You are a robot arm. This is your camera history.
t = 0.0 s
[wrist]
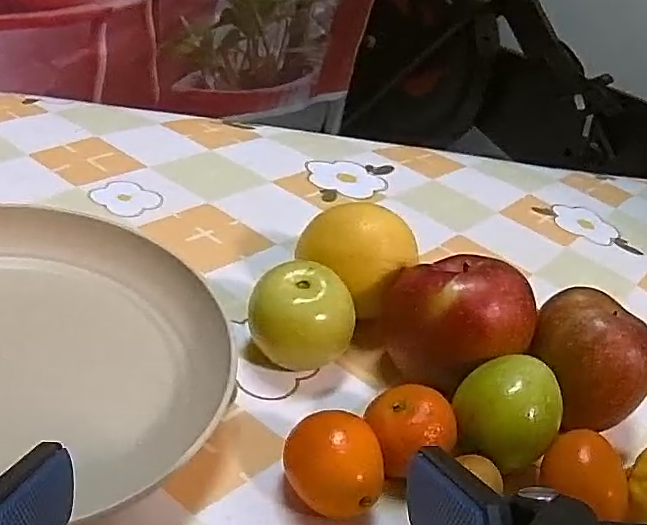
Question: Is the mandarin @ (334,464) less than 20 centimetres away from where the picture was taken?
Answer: No

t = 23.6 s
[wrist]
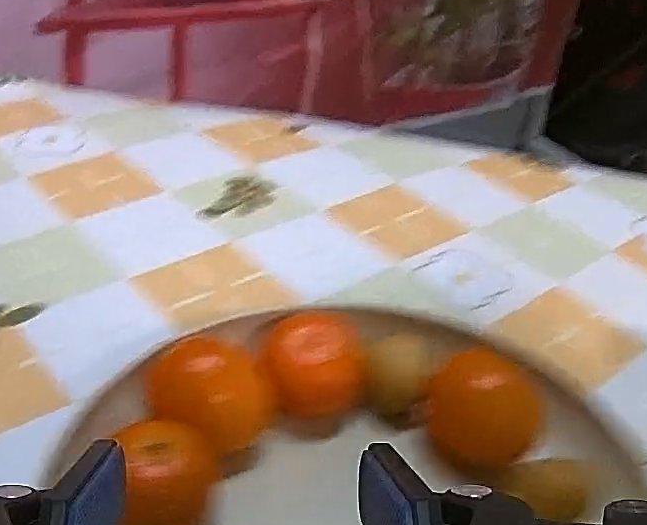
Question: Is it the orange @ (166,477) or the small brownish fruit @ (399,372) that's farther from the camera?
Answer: The small brownish fruit

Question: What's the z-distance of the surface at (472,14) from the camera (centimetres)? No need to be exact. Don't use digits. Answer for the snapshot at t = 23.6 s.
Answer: One hundred ten centimetres

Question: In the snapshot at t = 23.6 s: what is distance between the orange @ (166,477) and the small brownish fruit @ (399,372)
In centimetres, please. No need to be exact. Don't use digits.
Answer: Nine centimetres

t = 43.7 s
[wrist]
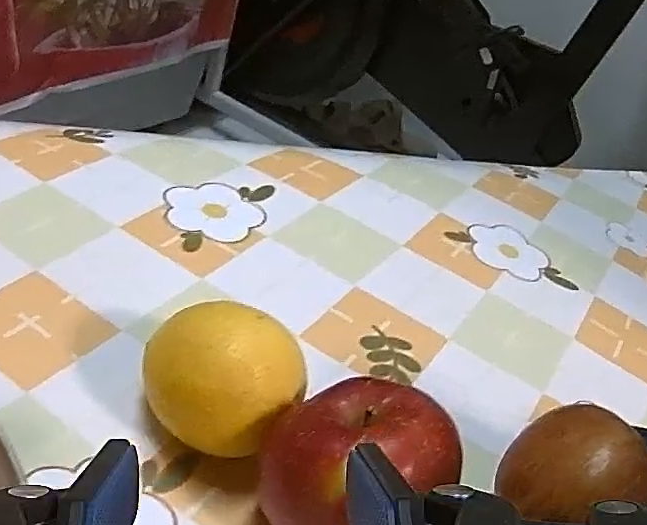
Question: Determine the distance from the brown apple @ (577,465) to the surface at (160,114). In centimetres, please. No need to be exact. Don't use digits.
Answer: One hundred sixteen centimetres

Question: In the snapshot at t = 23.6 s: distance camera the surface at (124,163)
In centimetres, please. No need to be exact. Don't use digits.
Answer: Forty centimetres

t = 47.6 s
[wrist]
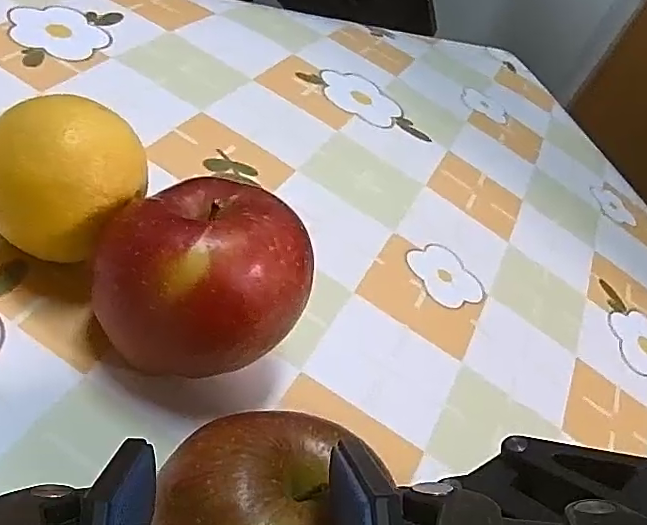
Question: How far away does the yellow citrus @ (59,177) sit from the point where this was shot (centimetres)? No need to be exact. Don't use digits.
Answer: Twenty-two centimetres

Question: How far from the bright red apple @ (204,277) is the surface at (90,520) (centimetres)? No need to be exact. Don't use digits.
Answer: Eleven centimetres

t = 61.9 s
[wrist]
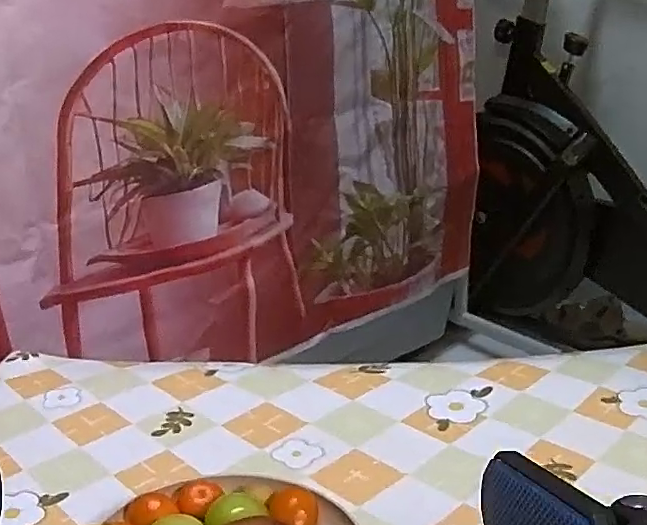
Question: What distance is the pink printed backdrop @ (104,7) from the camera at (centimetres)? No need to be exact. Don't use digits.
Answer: Ninety-three centimetres

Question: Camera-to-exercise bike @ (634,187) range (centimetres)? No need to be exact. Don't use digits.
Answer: One hundred thirty-nine centimetres

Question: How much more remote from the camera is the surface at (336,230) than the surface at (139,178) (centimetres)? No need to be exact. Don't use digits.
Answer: Thirty-one centimetres

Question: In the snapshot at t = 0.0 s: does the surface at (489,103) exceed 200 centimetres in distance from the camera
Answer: No

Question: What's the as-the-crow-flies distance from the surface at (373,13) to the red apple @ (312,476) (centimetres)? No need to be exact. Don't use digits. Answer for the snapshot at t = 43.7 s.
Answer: One hundred eighteen centimetres

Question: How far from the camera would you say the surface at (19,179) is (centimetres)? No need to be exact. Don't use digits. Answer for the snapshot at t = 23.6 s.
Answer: Thirty-eight centimetres

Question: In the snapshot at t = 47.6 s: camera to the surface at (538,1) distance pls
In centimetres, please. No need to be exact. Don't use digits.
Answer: One hundred thirty-six centimetres

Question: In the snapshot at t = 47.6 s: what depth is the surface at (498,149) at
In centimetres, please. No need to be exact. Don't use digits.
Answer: Forty-eight centimetres

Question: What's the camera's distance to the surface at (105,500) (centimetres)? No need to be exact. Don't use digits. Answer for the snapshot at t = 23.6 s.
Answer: Twelve centimetres

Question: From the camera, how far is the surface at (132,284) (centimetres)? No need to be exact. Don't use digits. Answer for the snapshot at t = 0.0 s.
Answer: Thirty-four centimetres

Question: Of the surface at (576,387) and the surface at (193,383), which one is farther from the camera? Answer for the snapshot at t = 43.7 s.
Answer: The surface at (576,387)

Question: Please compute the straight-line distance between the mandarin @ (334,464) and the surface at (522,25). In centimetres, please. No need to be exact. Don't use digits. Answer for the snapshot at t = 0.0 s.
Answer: One hundred twenty-four centimetres

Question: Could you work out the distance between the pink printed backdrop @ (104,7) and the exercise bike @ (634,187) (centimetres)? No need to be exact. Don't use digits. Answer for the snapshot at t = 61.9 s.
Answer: One hundred three centimetres

